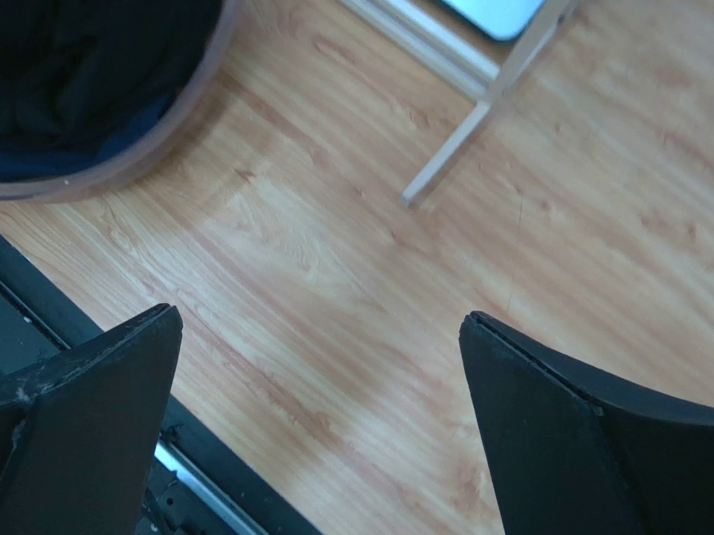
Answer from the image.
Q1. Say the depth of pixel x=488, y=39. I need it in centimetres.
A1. about 48.5 cm

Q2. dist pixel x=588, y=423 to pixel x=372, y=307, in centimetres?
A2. about 37.7 cm

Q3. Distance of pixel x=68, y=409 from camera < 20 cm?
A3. yes

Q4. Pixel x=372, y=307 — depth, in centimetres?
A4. about 45.5 cm

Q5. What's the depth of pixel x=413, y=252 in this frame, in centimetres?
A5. about 46.6 cm

